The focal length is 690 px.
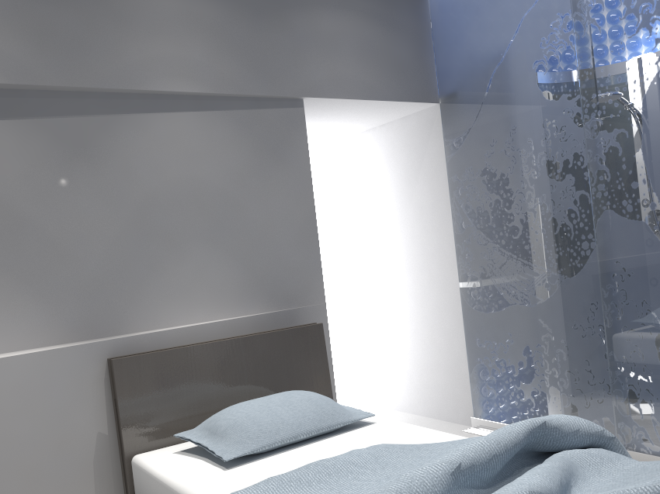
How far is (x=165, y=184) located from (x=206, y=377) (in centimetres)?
93

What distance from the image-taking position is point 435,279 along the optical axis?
438 centimetres

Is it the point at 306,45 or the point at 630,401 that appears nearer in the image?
the point at 630,401

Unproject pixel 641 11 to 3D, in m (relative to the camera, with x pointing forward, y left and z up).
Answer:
(2.99, -1.36, 1.03)

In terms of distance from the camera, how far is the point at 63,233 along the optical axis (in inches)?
119

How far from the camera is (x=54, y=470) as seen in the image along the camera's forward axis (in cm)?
278

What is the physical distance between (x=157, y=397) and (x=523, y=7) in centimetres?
264

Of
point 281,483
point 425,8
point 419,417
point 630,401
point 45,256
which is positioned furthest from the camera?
point 419,417

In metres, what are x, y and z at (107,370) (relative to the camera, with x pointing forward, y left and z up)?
(2.94, 0.95, -0.53)

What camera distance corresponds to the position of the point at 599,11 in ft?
10.4

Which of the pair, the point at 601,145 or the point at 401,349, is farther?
the point at 401,349

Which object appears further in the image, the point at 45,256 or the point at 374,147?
the point at 374,147

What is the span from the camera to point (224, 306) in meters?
3.39

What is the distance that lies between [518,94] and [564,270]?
0.96 meters

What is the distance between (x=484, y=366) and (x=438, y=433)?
4.92 feet

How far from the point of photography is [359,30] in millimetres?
3901

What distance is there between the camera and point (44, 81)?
2957 mm

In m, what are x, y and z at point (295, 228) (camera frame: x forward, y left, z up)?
(3.62, 0.18, 0.10)

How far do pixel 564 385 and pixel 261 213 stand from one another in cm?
181

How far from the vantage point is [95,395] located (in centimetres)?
290

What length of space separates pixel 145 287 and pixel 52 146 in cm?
73

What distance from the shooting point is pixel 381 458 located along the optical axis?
223 centimetres

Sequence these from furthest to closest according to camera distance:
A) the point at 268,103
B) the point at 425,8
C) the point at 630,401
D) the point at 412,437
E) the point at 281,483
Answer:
1. the point at 425,8
2. the point at 268,103
3. the point at 630,401
4. the point at 412,437
5. the point at 281,483
